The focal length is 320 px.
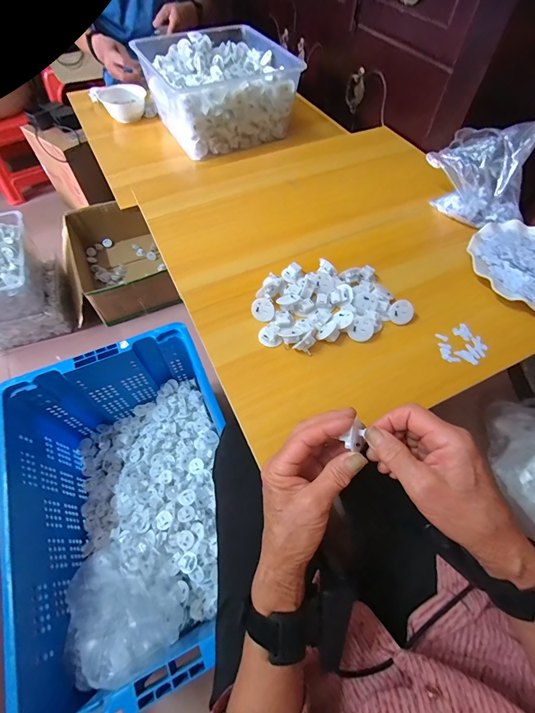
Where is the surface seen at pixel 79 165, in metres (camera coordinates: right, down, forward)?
(-0.686, -0.695, 1.162)

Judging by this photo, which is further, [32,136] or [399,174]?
[32,136]

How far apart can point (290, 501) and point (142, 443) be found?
2.152 feet

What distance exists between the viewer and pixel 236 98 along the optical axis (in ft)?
2.160

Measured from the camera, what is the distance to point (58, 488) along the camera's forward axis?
2.285ft

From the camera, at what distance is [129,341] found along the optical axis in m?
0.706

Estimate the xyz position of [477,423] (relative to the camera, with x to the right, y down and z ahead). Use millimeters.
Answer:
(602, 193, 913)

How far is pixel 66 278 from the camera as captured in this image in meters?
1.094

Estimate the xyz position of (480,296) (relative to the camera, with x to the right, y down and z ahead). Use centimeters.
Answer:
(31.3, -8.9, 46.7)

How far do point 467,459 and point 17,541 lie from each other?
0.676 metres

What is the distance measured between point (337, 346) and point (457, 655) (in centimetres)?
35.3

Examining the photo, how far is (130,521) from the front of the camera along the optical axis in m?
0.668

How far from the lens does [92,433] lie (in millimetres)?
880

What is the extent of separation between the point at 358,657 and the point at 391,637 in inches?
1.66

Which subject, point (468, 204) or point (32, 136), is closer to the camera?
point (468, 204)

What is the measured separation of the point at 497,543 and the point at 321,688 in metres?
0.236

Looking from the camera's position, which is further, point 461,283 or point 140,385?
point 140,385

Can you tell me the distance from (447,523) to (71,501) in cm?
78.9

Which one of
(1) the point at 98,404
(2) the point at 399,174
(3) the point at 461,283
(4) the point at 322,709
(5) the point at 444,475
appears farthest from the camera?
(1) the point at 98,404

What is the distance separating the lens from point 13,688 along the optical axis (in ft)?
1.389

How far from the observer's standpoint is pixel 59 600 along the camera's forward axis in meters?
0.559

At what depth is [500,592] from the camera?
24.8cm

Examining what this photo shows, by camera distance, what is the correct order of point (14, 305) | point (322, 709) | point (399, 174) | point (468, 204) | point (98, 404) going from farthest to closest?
point (14, 305)
point (98, 404)
point (399, 174)
point (468, 204)
point (322, 709)
